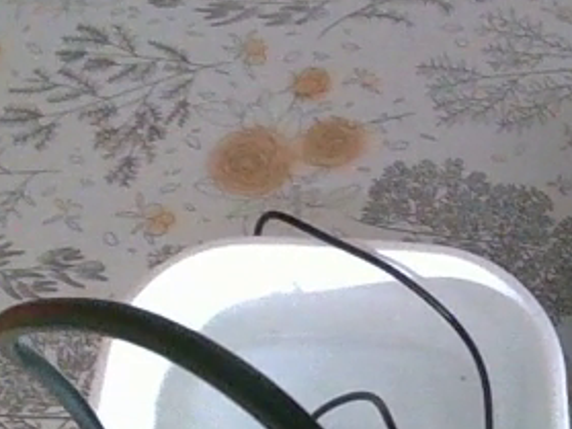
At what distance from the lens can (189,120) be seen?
0.415 m

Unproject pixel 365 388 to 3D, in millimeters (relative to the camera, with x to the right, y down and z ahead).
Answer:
(34, 74, 333)

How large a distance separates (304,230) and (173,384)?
9.3cm

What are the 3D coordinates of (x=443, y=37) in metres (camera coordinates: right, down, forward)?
(0.085, -0.095, 0.428)

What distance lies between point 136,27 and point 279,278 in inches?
7.32

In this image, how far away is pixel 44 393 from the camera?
351 millimetres

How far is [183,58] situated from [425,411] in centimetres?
22.5

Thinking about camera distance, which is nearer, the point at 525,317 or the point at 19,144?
the point at 525,317

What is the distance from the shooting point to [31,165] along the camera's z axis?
40.9 cm

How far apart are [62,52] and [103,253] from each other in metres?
0.124

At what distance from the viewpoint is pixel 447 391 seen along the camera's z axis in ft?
1.078

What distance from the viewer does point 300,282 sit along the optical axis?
33.6 centimetres

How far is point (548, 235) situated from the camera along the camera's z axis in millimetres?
364

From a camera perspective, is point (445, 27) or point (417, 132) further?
point (445, 27)

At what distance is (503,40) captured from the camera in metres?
0.424

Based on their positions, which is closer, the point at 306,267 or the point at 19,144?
the point at 306,267

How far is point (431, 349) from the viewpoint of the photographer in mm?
334

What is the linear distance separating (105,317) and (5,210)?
33.3 cm

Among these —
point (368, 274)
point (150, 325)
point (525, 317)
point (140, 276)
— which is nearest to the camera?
point (150, 325)

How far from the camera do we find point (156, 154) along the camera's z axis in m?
0.406

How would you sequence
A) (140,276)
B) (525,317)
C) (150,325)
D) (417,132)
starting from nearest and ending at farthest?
(150,325) → (525,317) → (140,276) → (417,132)

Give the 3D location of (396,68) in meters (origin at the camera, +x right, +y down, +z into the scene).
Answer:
(0.059, -0.076, 0.420)

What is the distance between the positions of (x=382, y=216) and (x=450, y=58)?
102mm
